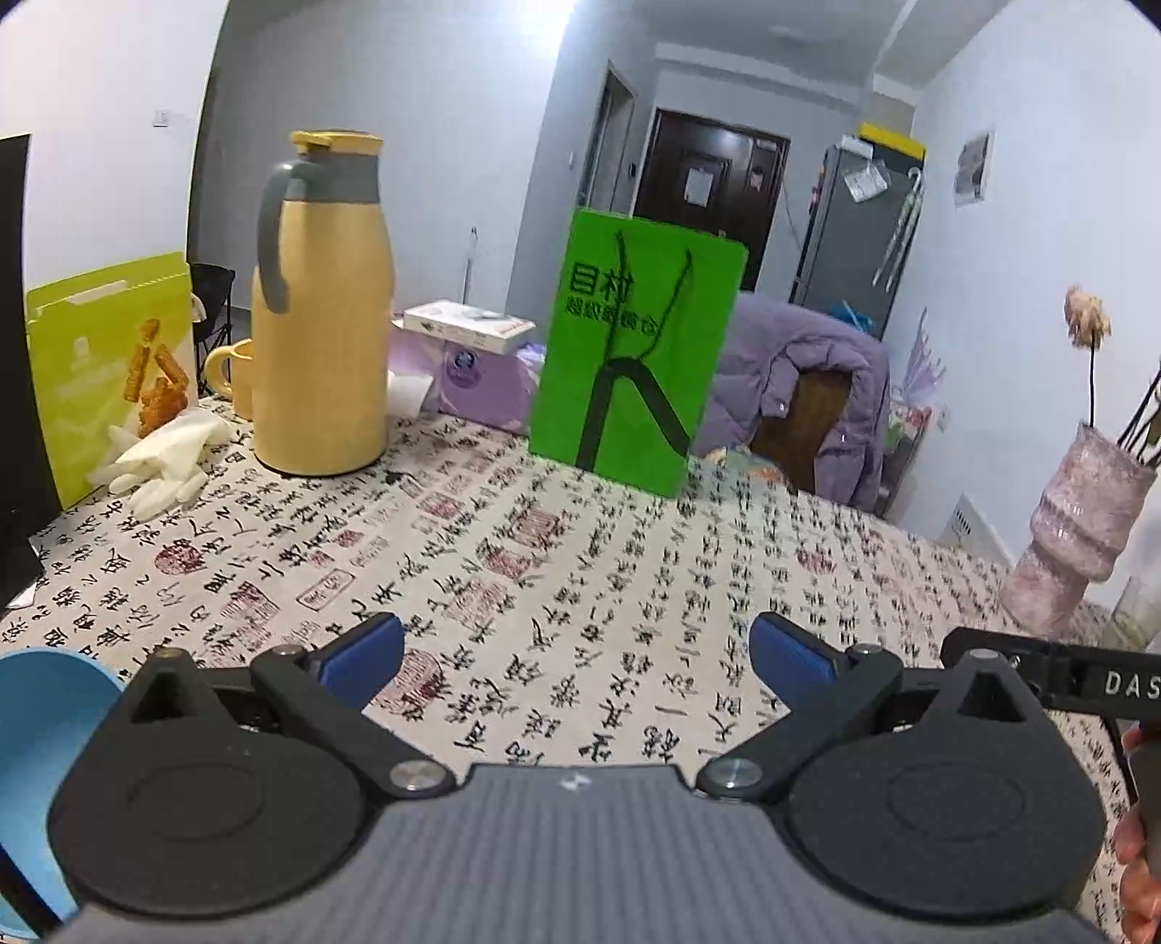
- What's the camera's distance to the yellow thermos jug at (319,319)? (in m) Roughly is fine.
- 0.40 metres
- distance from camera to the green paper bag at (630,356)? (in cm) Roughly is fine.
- 53 centimetres
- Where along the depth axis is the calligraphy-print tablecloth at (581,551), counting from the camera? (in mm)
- 456 millimetres
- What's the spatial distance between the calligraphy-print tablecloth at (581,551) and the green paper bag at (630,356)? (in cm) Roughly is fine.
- 20 centimetres
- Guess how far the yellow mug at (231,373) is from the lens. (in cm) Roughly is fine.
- 53 centimetres
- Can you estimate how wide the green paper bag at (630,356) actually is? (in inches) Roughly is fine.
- 7 inches
